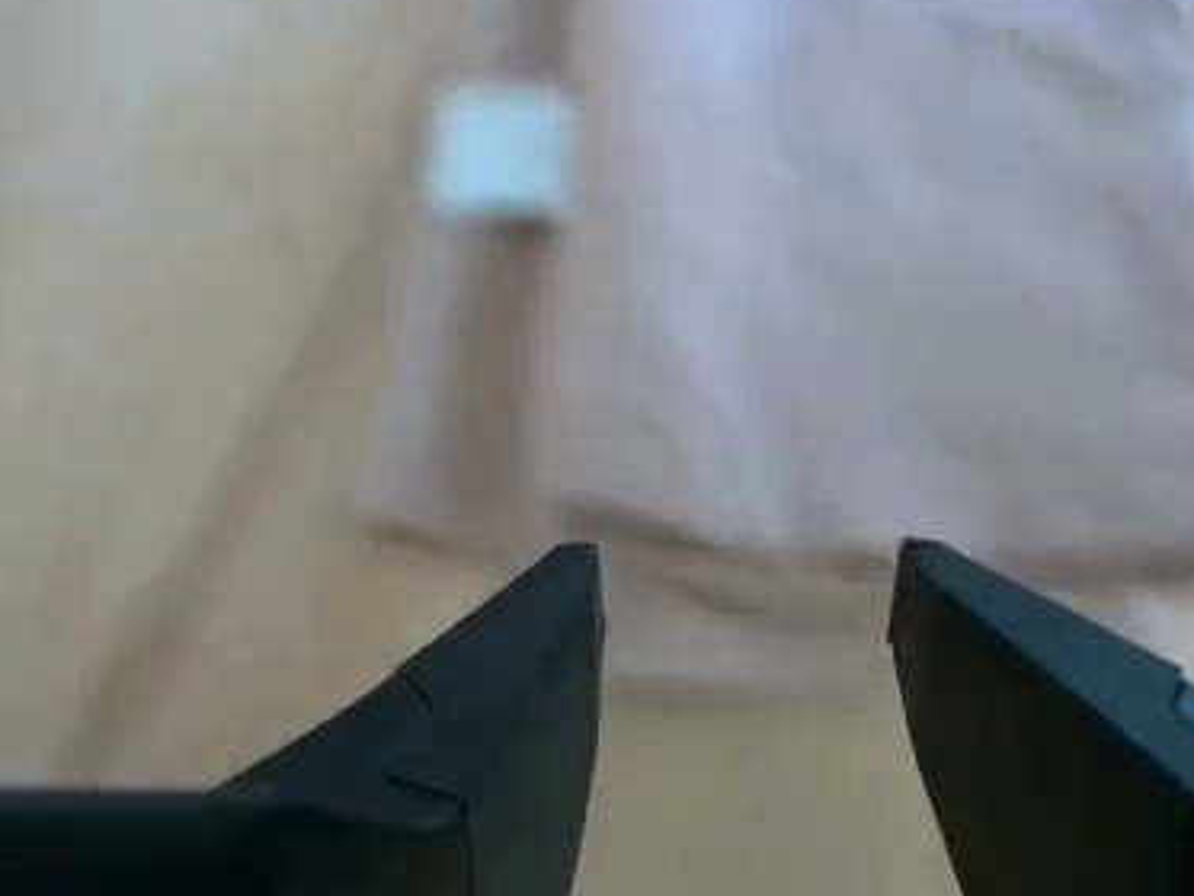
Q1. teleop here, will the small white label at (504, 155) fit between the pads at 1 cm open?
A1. no

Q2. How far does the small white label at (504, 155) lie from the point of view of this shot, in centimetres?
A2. About 18.5 cm from the camera.

